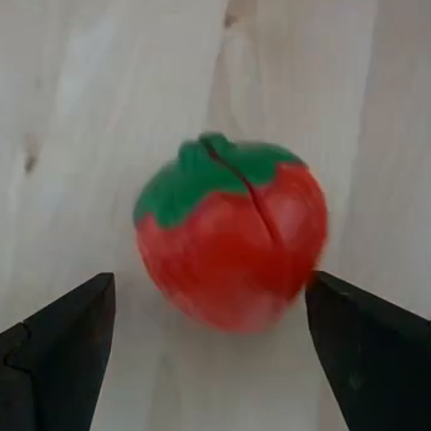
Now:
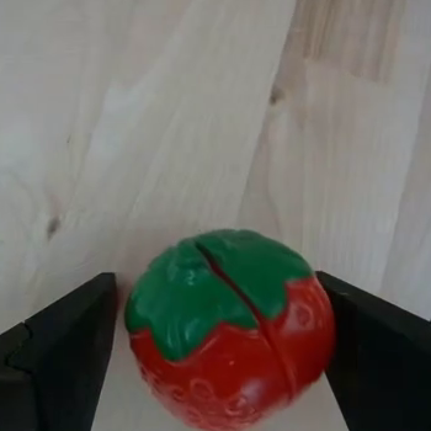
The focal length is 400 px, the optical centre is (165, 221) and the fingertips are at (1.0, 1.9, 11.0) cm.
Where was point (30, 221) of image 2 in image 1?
[9, 161]
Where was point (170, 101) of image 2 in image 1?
[129, 37]
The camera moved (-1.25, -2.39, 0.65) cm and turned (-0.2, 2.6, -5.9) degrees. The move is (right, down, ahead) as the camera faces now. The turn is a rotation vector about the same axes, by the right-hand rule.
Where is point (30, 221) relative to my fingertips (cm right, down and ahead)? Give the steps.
Match in image 1: (9, 161)
Lens distortion: small
With the camera's turn undone = (9, 161) rotated by (0.2, -2.6, 5.9) degrees = (-5, 141)
Shift in y = 141 - 221 = -80 px
Pixels from centre = 141 - 221 = -80 px
Depth = (focal length × move down - pixels from centre × move ahead) / shift = (400 × (-2.39) - (-80) × 0.65) / (-80) = (-956 - (-52)) / (-80) = -904 / (-80) = 11.3 cm
Right of the camera = (x - centre x) × depth / focal length = (30 - 165) × 11.3 / 400 = -3.8 cm
Down from the camera = (y - centre y) × depth / focal length = (221 - 221) × 11.3 / 400 = 0.0 cm
Offset = (right, down, depth) - fingertips = (-3.8, 0.0, 11.3) - (1.0, 1.9, 11.0) = (-4.8, -1.9, 0.3) cm
Between the fingers? maybe
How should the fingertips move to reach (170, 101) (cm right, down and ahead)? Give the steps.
Match in image 1: (129, 37)
Lens distortion: small
With the camera's turn undone = (129, 37) rotated by (0.2, -2.6, 5.9) degrees = (130, 31)
Shift in y = 31 - 101 = -70 px
Pixels from centre = 31 - 221 = -190 px
Depth = (focal length × move down - pixels from centre × move ahead) / shift = (400 × (-2.39) - (-190) × 0.65) / (-70) = (-956 - (-123.5)) / (-70) = -832.5 / (-70) = 11.9 cm
Right of the camera = (x - centre x) × depth / focal length = (170 - 165) × 11.9 / 400 = 0.1 cm
Down from the camera = (y - centre y) × depth / focal length = (101 - 221) × 11.9 / 400 = -3.6 cm
Offset = (right, down, depth) - fingertips = (0.1, -3.6, 11.9) - (1.0, 1.9, 11.0) = (-0.9, -5.5, 0.9) cm
Between the fingers? no
